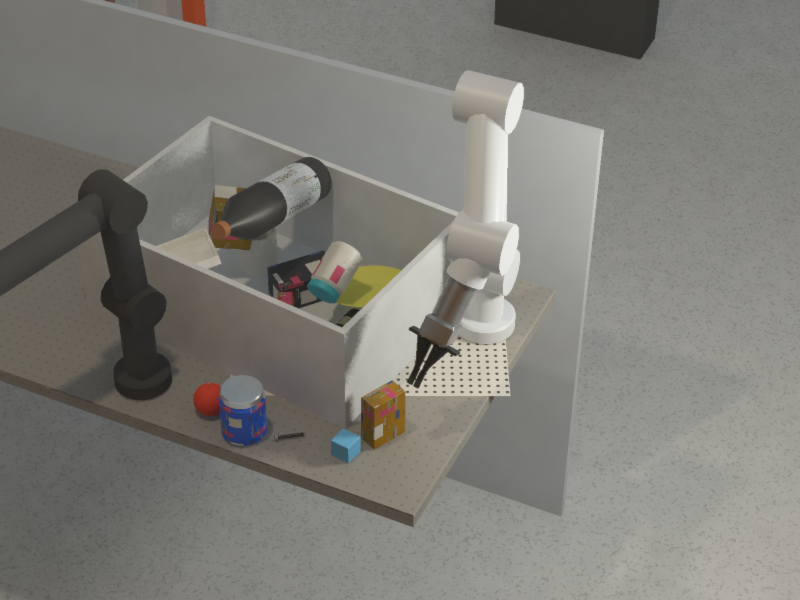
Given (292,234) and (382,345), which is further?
(292,234)

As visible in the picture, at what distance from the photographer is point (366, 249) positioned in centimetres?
321.6

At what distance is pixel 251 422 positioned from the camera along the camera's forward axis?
283.8cm

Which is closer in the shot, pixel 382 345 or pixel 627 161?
pixel 382 345

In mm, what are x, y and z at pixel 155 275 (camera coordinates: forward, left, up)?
(2979, 442, 44)

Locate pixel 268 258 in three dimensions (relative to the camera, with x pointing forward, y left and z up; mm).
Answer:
(3213, 257, 81)

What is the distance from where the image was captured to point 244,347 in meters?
2.95

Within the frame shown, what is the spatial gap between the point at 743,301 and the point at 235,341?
1.93m

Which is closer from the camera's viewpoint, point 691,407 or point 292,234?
point 292,234

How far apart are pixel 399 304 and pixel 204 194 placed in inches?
24.53

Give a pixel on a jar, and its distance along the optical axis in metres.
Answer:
(242, 410), 2.819 metres

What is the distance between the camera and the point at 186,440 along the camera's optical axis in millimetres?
2901

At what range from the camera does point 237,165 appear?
129.67 inches

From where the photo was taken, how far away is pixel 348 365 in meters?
2.83

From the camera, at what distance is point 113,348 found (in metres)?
3.07

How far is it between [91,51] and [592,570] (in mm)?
1603

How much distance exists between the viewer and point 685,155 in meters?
4.97

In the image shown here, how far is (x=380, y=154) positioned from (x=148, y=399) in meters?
0.78
